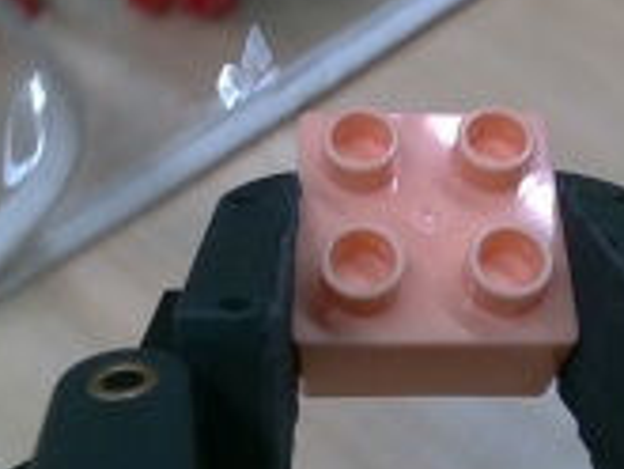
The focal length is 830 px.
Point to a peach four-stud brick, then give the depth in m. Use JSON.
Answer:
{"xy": [429, 247], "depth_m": 0.093}

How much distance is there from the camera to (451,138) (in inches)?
4.07

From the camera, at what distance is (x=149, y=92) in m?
0.222

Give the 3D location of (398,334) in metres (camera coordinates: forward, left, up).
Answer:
(0.087, -0.009, -0.010)

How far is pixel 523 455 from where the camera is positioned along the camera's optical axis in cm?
17.2

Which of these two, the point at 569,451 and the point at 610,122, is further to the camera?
the point at 610,122

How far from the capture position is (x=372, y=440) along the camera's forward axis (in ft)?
0.568

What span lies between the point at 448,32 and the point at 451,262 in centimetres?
16.1

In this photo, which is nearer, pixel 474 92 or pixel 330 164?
pixel 330 164

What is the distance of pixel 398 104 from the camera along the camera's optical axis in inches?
8.76

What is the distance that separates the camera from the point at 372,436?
6.83 inches

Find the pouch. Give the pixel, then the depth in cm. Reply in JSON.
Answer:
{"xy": [119, 69], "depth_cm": 22.6}

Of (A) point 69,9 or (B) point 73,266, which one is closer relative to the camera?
(B) point 73,266

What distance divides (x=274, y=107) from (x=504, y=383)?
0.135 m

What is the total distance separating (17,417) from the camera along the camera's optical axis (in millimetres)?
174

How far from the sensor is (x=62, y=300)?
18.9 centimetres

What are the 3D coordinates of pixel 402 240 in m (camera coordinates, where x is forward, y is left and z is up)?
(0.094, -0.010, -0.001)

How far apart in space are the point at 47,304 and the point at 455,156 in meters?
0.121

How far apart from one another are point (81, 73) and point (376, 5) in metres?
0.087
